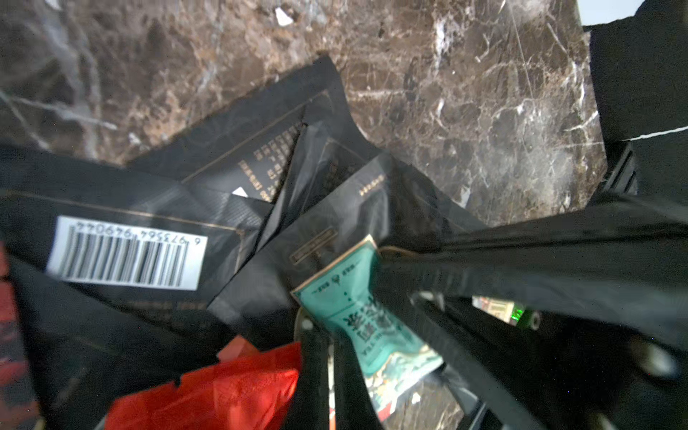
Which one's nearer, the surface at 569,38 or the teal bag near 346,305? The teal bag near 346,305, it seems.
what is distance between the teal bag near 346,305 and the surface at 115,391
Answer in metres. Estimated: 0.07 m.
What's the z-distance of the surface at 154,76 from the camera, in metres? Depth: 0.08 m.
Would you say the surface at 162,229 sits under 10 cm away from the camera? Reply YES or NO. YES
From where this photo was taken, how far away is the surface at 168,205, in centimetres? It's about 8 cm away.
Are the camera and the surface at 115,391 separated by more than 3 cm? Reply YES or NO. YES
